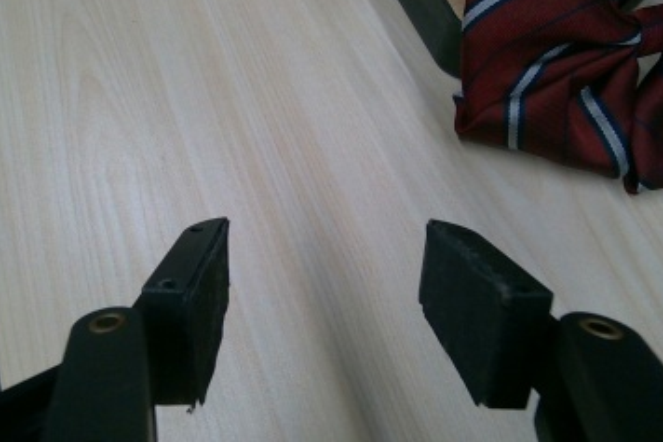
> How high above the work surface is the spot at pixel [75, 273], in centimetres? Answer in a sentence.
Relative to the work surface, the height of the spot at pixel [75, 273] is 0.0 cm.
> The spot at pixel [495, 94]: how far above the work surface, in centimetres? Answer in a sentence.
The spot at pixel [495, 94] is 2.0 cm above the work surface.
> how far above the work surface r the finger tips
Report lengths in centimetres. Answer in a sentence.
The tool tip's height over the work surface is 6.0 cm.
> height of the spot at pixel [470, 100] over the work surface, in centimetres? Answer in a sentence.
Measured up from the work surface, the spot at pixel [470, 100] is at 1.7 cm.
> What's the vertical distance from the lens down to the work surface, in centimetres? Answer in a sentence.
The lens's height over the work surface is 17.0 cm.
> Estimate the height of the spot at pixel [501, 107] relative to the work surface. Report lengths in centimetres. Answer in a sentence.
Relative to the work surface, the height of the spot at pixel [501, 107] is 1.9 cm.
